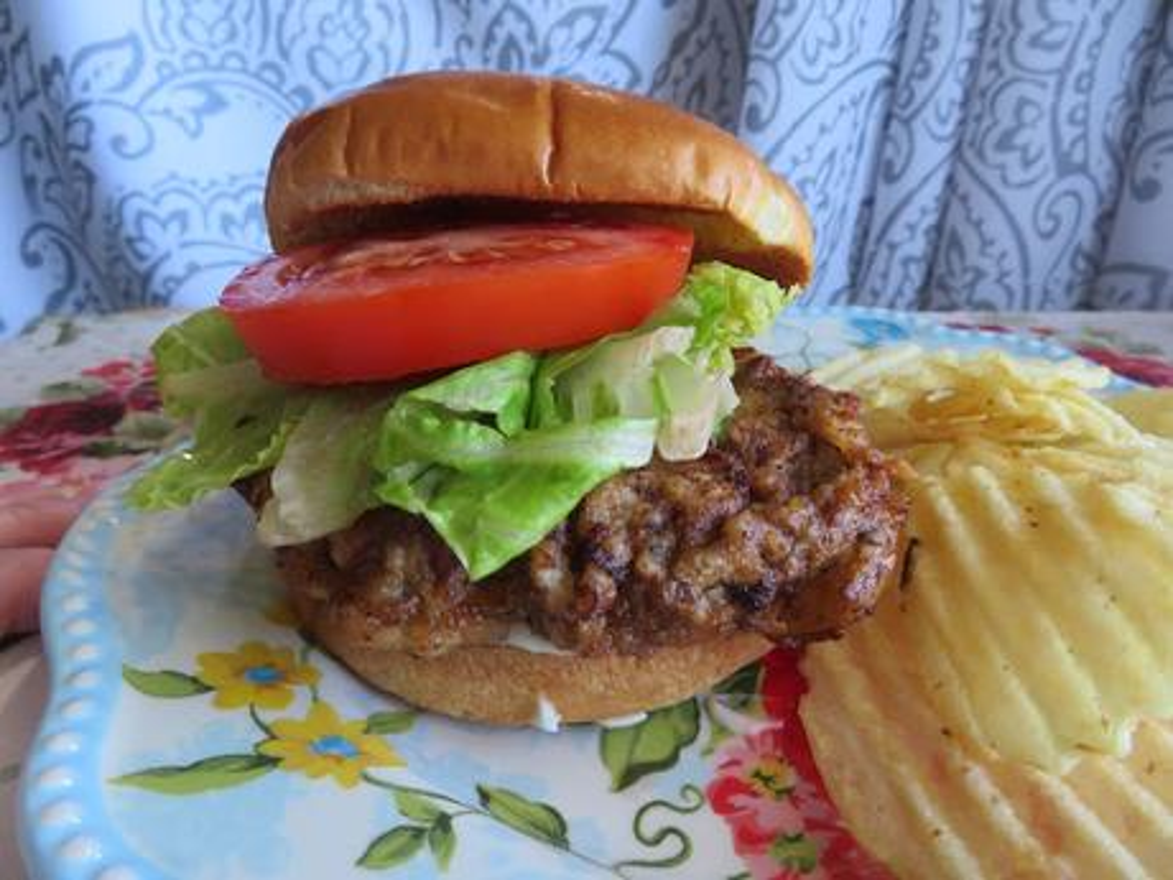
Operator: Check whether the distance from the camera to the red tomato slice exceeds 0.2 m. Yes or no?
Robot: yes
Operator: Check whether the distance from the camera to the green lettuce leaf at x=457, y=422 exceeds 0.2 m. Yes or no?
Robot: yes
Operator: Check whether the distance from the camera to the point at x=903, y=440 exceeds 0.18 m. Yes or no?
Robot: yes
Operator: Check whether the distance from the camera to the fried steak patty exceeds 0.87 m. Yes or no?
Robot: no
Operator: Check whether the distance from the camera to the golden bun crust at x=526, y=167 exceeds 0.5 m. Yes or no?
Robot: no
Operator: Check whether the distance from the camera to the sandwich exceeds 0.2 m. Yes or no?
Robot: yes
